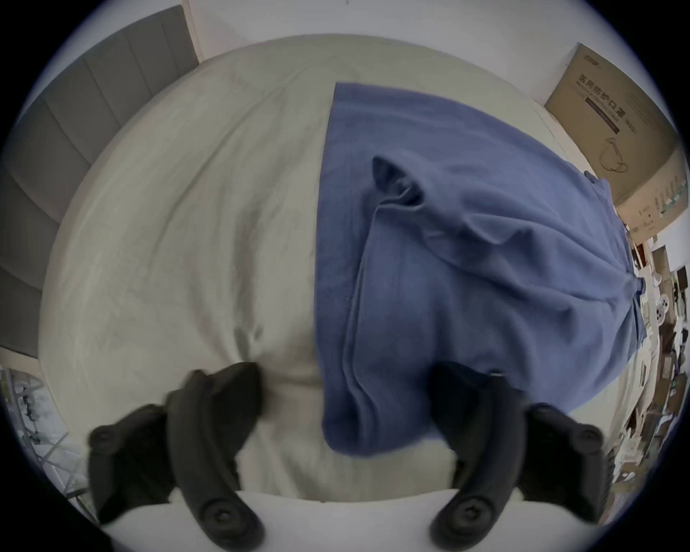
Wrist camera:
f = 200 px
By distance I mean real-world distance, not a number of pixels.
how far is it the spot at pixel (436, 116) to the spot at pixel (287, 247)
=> about 16.4 cm
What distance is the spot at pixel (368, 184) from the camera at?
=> about 10.0 cm
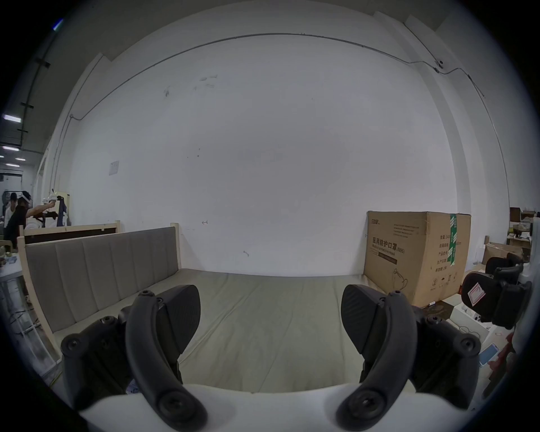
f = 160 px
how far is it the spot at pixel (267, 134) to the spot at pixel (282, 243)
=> about 84.6 cm
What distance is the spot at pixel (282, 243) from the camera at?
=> about 115.2 cm
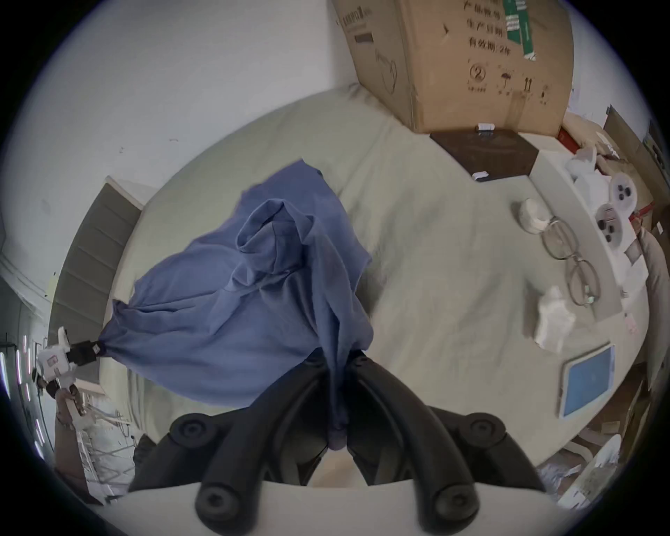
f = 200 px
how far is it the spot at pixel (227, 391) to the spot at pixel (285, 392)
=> about 21.5 cm
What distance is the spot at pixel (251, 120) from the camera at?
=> about 70.8 cm
